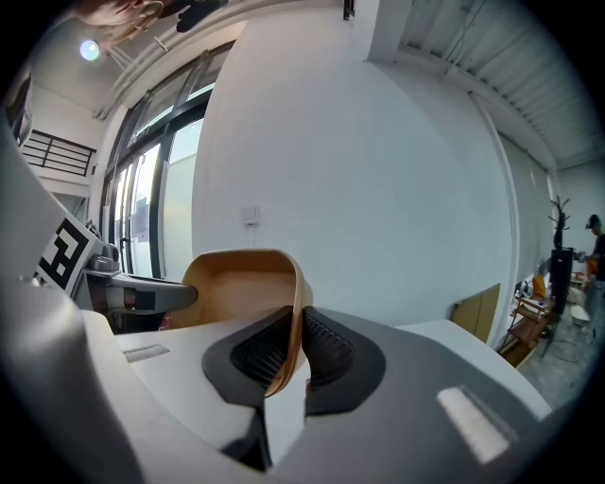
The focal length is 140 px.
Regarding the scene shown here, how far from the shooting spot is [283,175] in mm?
622

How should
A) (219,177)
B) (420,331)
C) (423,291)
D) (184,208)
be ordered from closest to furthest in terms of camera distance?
1. (420,331)
2. (423,291)
3. (219,177)
4. (184,208)

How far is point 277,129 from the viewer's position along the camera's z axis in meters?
0.619

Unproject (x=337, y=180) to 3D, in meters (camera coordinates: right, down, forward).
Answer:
(0.161, -0.256, 0.594)

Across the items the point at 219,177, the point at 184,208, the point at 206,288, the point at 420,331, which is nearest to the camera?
the point at 206,288

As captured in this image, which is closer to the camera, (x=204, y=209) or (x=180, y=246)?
(x=204, y=209)

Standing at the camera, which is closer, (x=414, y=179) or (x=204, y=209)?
(x=414, y=179)

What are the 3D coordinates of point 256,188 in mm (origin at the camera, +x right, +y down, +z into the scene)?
(-211, -234, 638)

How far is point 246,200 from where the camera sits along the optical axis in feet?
2.119

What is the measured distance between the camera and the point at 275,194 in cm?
62.9

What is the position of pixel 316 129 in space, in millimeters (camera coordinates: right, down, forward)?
(72, -533, 597)

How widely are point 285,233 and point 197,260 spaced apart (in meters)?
0.475

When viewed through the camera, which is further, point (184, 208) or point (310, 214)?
point (184, 208)

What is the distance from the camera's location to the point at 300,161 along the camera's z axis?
611mm

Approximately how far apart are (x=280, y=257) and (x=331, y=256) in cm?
49.0

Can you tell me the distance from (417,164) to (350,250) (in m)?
0.551

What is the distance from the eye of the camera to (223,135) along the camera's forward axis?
25.69 inches

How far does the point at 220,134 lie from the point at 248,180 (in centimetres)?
37.9

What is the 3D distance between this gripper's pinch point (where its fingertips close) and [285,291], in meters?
0.034

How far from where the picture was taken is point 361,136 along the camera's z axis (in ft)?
1.881

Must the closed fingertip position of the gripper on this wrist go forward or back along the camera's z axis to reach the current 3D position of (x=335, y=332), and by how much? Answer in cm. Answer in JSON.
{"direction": "back", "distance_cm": 3.8}

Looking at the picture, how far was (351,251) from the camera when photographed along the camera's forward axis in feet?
1.944

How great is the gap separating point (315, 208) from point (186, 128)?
5.881 feet

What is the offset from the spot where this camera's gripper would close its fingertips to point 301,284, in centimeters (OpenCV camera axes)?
(0.7, -1.8, 0.1)

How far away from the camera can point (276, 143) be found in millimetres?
622

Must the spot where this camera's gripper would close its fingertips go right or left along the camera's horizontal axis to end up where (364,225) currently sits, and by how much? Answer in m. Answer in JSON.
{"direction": "right", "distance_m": 0.278}

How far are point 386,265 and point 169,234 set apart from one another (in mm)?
1741
